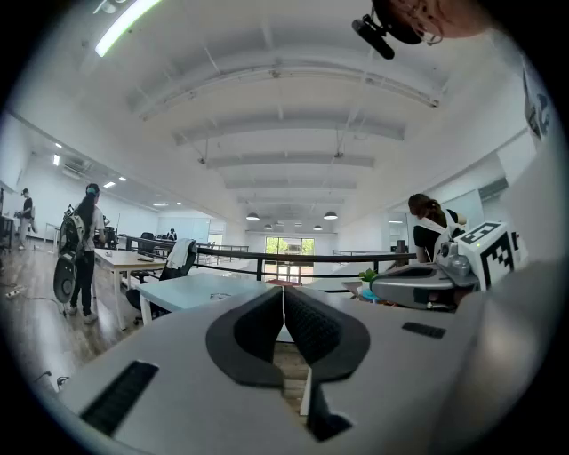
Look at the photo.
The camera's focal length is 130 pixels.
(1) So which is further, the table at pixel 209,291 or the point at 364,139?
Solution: The point at 364,139.
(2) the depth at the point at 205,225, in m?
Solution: Approximately 5.28 m.
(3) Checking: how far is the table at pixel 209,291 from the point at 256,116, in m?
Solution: Approximately 3.31 m.
